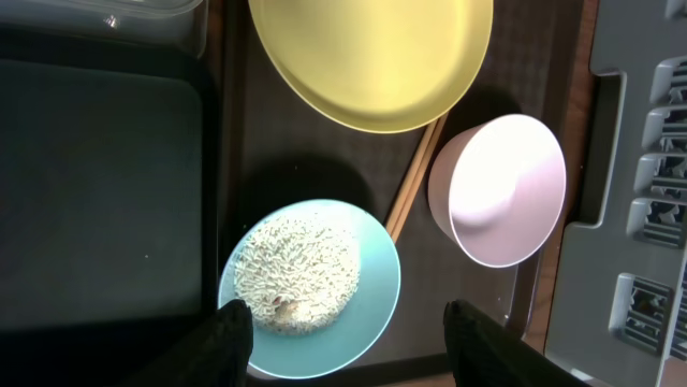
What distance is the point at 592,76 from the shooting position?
34.8cm

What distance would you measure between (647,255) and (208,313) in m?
0.368

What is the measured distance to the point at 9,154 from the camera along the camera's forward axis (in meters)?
0.193

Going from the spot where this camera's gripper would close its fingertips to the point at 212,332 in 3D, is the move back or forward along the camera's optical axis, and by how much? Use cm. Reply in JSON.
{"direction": "back", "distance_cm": 1.8}

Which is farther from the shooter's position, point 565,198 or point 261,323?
point 565,198

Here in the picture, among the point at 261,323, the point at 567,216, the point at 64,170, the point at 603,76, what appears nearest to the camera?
the point at 64,170

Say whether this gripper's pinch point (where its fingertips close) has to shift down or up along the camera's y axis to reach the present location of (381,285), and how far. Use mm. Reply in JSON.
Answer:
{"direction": "down", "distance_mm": 33}

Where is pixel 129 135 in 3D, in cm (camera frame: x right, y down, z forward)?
(-13.3, -3.6, 21.2)

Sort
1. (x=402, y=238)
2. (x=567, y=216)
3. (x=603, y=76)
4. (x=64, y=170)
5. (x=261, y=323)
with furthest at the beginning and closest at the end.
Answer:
(x=567, y=216)
(x=603, y=76)
(x=402, y=238)
(x=261, y=323)
(x=64, y=170)

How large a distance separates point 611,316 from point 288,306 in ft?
1.012

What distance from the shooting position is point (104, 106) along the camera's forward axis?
20.5 centimetres

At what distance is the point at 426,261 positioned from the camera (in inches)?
12.14

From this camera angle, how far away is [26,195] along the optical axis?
198mm

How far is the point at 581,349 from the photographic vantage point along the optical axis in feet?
1.165

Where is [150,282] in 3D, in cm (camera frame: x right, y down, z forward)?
(-13.0, 5.8, 23.0)

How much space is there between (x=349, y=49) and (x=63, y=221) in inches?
8.45

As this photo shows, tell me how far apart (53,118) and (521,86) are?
35.3cm

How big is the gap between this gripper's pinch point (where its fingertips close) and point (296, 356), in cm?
16.9

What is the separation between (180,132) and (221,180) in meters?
0.039

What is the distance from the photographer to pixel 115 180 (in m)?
0.213

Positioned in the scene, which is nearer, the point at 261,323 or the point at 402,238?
the point at 261,323

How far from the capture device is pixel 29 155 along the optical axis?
7.72 inches

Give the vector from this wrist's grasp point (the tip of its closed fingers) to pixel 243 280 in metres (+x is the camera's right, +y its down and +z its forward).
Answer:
(-0.070, 0.025, 0.144)

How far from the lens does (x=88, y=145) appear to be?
205 millimetres

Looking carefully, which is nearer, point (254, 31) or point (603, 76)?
point (254, 31)

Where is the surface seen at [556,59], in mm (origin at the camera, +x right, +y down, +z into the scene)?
(199, -127, 327)

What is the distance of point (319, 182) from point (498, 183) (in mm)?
169
